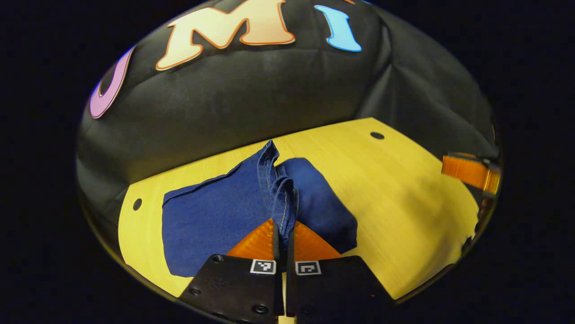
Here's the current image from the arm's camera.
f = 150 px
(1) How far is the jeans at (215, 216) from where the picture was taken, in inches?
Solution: approximately 7.9 in
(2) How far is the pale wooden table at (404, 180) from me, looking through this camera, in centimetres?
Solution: approximately 24.7 cm
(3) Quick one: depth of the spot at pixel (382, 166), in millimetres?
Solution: approximately 290 mm
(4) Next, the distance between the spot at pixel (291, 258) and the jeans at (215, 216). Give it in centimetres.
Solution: approximately 17.5 cm
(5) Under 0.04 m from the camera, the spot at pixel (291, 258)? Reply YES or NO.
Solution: NO
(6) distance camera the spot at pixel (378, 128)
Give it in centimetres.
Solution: approximately 41.9 cm
